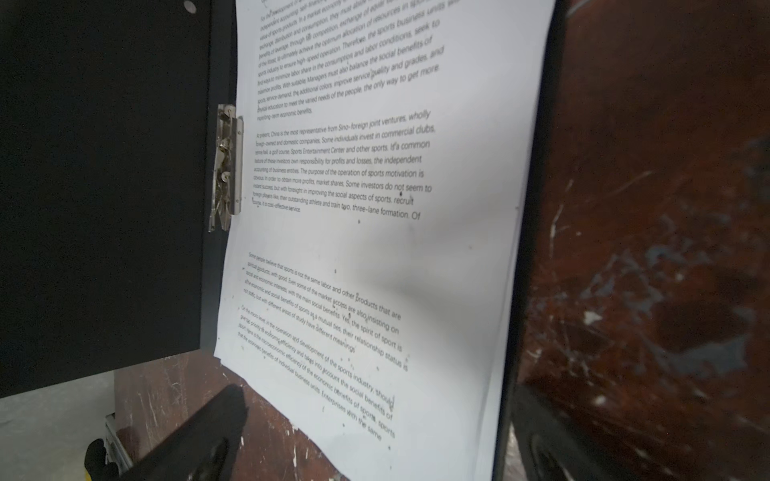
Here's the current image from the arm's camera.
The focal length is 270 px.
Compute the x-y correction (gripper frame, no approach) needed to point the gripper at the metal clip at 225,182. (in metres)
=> The gripper should go 0.116 m left and 0.030 m up.
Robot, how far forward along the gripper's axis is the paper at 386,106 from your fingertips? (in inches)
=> Around 3.0 in to go.
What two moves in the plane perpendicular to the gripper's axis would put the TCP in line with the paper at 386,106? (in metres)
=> The sideways and vertical offset from the gripper's axis to the paper at 386,106 is 0.007 m right and 0.084 m up.
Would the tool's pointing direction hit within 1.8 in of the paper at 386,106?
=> No.
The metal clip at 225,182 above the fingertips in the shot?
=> Yes.
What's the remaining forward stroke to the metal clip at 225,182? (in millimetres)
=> I'd say 154 mm.
